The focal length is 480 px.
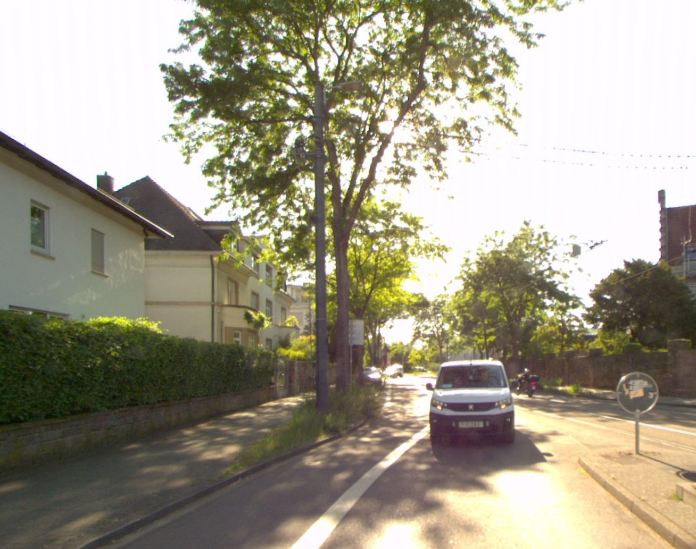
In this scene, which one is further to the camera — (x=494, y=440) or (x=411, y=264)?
(x=411, y=264)

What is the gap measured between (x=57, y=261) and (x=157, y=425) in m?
7.98

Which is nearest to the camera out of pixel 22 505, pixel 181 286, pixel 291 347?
pixel 22 505

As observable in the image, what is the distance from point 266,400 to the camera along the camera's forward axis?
19.5 m

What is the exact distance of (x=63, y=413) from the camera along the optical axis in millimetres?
8004

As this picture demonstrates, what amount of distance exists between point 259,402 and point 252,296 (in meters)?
18.6

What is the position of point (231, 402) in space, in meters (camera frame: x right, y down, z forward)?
(-3.56, 4.04, 15.49)

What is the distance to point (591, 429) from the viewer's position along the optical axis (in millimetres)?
11566

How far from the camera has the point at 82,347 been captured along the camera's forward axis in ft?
28.2

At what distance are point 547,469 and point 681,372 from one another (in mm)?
18184

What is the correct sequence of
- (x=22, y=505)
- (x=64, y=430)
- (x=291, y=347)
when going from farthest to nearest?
(x=291, y=347), (x=64, y=430), (x=22, y=505)

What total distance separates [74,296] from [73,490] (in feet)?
38.3

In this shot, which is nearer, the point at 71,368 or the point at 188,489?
the point at 188,489

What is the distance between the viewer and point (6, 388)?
6.87m

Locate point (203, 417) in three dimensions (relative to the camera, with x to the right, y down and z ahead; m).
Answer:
(-3.79, 3.87, 13.23)

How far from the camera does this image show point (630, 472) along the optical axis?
6.02 meters

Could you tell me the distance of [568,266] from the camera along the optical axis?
123ft

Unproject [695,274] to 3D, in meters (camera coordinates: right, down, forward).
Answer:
(30.57, -0.37, 39.05)

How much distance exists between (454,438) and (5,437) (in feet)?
23.3

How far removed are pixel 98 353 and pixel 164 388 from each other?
2.46 metres

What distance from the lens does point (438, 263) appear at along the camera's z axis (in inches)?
1240

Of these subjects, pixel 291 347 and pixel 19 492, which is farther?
pixel 291 347

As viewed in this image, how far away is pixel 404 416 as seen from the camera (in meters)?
16.3
